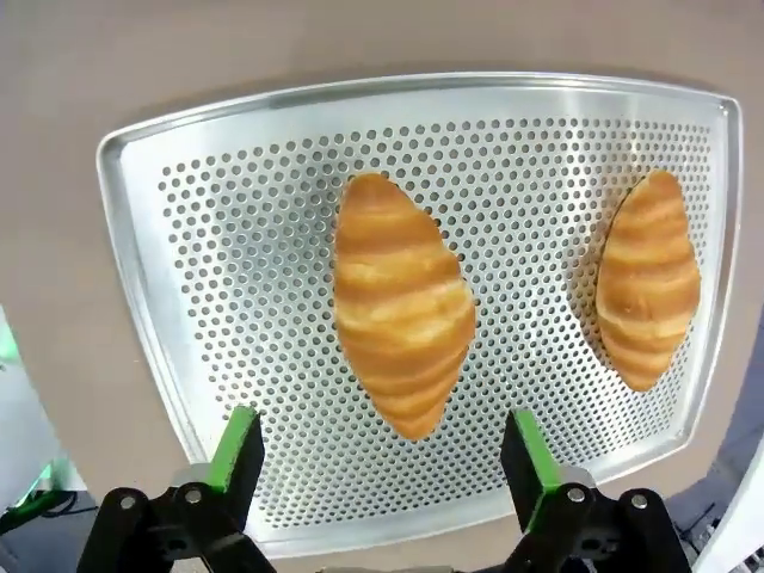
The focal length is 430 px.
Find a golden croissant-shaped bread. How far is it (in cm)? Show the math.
Location: (404, 307)
Edge pixels: (334, 306), (473, 306)
Apparent size = 473 - 334 = 139 px
Real size ~ 6.6 cm
Distance = focal length * real size / apparent size = 430 * 6.6 / 139 = 20.4 cm
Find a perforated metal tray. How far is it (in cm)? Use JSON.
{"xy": [523, 161], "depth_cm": 21.9}
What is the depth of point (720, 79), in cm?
21.3
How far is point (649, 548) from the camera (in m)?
0.066
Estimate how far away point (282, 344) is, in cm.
23.5
